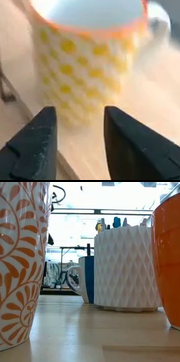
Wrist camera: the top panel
1. Quick one: how much further out is point (152, 32) than the pale yellow checked mug @ (89, 48)? Tell me briefly.
Looks like 7.9 centimetres.
2. What is the true 3D distance from point (86, 151) to the pale yellow checked mug @ (89, 48)? Tell me briefly.
About 9.5 centimetres, straight-line.
3. Which of these two is further from the camera: point (0, 135), point (86, 151)? Answer in a sentence.
Point (0, 135) is deeper.
4. What is the distance between the camera and point (120, 128)? Answer in a sentence.
I'd say 8.9 centimetres.
5. Check: point (173, 9) nearer than 500 centimetres to camera?
yes
6. What is the distance between the camera and point (25, 159)? Tell me briefly.
Somewhere near 6.7 centimetres.
